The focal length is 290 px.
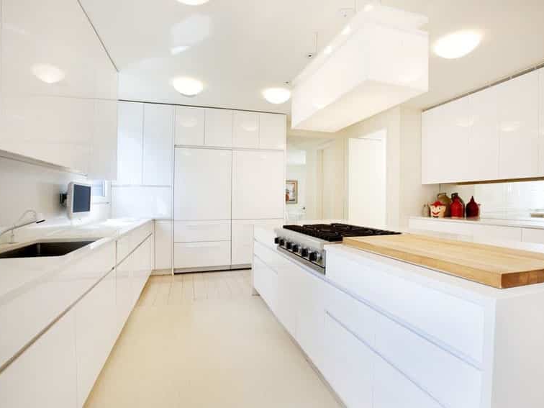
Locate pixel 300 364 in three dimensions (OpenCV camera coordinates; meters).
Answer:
(0.20, 1.11, 2.01)

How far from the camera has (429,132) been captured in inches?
160

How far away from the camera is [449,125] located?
3.75 m

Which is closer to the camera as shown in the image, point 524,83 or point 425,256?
point 425,256

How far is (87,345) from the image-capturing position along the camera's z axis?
1561 mm

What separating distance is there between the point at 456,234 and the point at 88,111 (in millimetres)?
2893

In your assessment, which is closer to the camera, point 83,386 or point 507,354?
point 507,354

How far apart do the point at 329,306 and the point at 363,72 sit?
1235 millimetres

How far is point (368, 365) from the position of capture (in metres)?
1.23

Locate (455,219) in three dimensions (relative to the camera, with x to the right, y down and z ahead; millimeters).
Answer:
(2352, 193, 3612)

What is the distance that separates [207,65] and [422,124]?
3.12 meters

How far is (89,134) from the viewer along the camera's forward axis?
8.14 ft

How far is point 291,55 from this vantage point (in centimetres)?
278

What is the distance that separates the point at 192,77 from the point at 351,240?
273 centimetres

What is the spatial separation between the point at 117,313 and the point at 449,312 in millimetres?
2219

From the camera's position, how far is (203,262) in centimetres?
442

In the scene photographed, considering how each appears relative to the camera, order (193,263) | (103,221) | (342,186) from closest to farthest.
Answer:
(103,221) < (193,263) < (342,186)

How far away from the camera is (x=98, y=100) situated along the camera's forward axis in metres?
2.64

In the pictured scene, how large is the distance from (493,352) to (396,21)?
152 cm

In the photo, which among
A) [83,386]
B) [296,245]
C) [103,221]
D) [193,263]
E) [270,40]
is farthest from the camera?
[193,263]

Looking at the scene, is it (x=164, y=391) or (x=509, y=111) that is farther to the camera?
(x=509, y=111)

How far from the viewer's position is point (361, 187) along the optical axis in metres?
5.30

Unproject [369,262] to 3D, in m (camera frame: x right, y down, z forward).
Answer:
(0.42, 0.25, 1.24)
